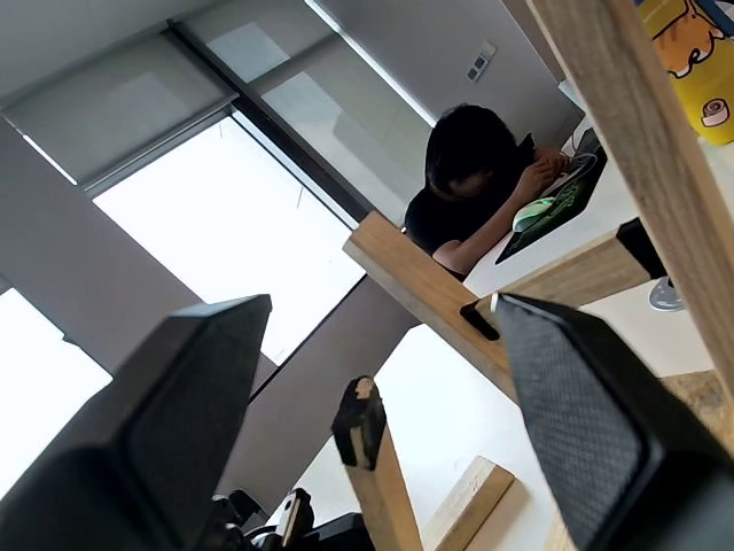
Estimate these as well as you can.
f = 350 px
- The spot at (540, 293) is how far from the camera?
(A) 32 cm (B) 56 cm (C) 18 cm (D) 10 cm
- (C) 18 cm
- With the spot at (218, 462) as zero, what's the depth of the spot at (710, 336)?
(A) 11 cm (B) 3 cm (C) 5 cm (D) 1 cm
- (C) 5 cm
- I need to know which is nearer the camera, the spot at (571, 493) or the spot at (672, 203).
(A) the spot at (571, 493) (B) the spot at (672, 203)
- (A) the spot at (571, 493)
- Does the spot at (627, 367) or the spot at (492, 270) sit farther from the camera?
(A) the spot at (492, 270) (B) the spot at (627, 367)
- (A) the spot at (492, 270)
